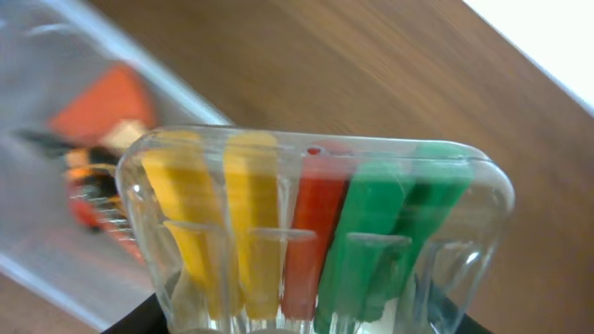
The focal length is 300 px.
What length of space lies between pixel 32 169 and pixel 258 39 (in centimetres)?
27.8

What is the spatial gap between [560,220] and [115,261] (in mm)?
549

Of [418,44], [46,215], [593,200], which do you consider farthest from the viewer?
[593,200]

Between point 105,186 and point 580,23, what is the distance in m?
0.523

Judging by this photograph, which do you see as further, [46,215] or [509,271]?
[509,271]

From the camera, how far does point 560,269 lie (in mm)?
393

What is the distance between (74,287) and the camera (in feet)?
1.047

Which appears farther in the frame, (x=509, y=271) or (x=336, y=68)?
(x=509, y=271)

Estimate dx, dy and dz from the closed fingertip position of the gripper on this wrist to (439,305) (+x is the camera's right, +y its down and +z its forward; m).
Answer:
(0.031, -0.005, -0.030)

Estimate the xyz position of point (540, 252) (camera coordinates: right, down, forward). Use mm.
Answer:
(322, 114, 390)

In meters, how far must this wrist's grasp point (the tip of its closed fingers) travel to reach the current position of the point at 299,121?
0.268

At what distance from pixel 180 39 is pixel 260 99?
10.9 cm

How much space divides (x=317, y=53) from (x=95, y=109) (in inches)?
9.90

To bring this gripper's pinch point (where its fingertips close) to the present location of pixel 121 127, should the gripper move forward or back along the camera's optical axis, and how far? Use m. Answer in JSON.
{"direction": "forward", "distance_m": 0.218}

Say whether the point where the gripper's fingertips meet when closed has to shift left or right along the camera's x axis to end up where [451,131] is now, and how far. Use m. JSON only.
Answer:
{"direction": "right", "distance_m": 0.196}

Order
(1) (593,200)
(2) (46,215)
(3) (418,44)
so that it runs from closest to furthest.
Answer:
(2) (46,215) < (3) (418,44) < (1) (593,200)

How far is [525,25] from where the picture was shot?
34.8cm

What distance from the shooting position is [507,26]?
364 mm

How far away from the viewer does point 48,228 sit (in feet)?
1.034

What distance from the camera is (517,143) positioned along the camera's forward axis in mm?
384

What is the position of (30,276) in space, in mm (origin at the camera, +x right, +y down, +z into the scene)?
(-278, 117, 314)

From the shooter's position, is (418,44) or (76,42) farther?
(418,44)

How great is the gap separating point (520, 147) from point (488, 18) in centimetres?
16.9

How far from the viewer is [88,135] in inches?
12.43

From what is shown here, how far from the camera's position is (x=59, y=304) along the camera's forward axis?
31.8cm

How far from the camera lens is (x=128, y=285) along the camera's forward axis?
0.326 m

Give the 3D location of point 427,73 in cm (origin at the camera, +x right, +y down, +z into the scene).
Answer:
(16.3, -11.3, 36.8)
